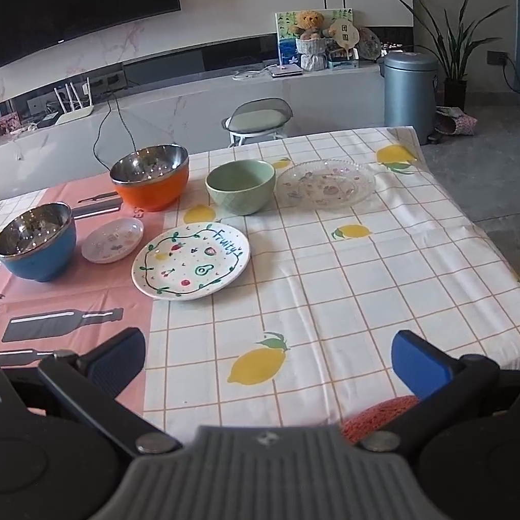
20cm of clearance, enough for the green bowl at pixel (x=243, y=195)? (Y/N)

Y

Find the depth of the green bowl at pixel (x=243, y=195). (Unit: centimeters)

The green bowl at pixel (x=243, y=195) sits about 48cm away.

